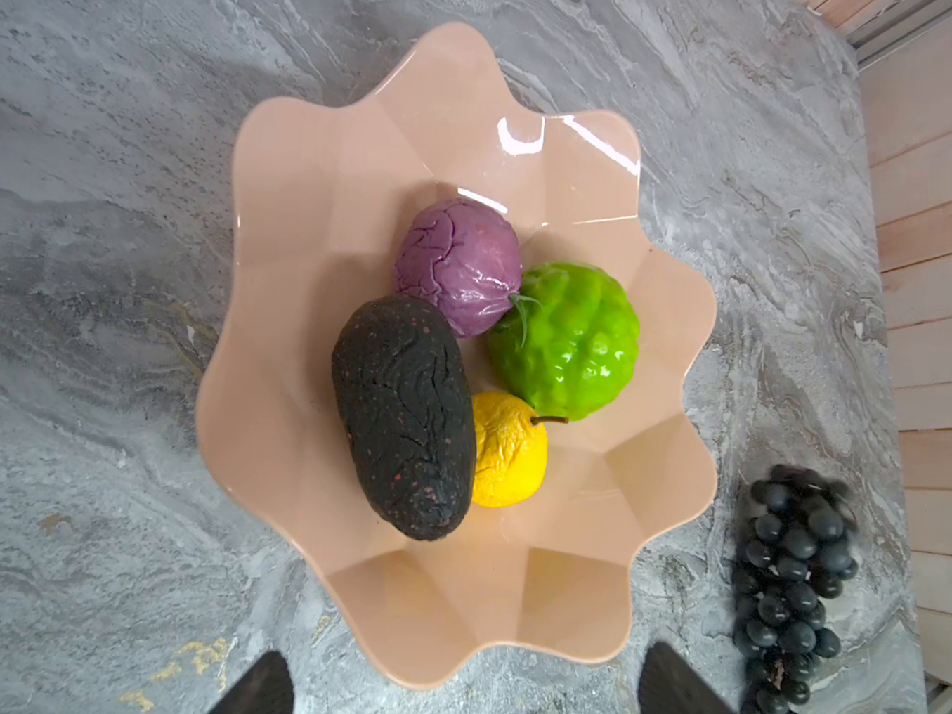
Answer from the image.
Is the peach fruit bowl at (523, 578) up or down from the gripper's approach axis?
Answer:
Down.
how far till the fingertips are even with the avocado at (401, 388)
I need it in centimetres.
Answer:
9.5 centimetres.
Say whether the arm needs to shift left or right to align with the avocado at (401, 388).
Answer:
Left.
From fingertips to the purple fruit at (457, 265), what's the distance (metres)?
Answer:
0.147 metres.
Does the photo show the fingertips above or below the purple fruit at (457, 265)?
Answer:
Below.
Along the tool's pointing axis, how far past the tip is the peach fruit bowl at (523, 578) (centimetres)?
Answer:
10.4 centimetres.
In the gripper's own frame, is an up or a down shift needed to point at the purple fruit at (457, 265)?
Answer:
Up.
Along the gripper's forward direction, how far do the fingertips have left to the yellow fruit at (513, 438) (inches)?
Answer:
4.4 inches.
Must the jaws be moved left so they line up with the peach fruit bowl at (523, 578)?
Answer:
Nope.
